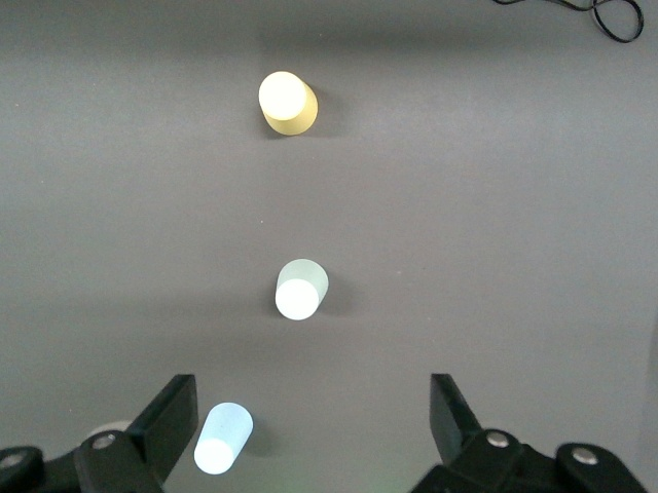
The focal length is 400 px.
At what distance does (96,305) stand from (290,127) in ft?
1.333

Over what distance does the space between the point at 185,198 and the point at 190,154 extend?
0.210 ft

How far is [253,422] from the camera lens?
0.641 m

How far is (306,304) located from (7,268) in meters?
0.474

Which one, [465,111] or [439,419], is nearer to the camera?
[439,419]

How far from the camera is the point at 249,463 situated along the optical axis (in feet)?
2.148

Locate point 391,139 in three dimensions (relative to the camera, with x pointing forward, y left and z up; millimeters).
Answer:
(559, -84, 153)

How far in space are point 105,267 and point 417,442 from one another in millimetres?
563

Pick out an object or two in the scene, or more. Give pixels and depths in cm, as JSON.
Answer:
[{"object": "yellow cup", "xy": [286, 101], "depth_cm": 47.2}, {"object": "green cup", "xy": [300, 289], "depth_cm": 51.1}, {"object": "blue cup", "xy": [223, 439], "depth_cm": 55.5}]

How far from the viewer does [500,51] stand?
1.760 ft

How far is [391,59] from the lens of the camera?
54.1 centimetres

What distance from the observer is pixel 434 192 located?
1.874ft

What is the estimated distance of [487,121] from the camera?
55.3 centimetres

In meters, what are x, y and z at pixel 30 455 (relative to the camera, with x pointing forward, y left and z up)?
(0.098, 0.075, -0.052)

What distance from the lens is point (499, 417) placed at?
2.072 ft

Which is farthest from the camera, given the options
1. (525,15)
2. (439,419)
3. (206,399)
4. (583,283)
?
(206,399)

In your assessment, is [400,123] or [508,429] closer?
[400,123]

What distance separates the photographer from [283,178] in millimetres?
572
